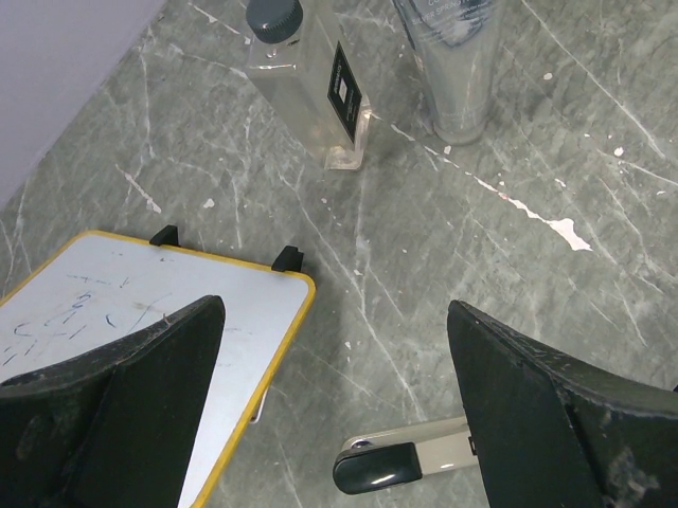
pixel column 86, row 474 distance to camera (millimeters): 72
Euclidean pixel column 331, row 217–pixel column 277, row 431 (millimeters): 209
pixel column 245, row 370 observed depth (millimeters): 314
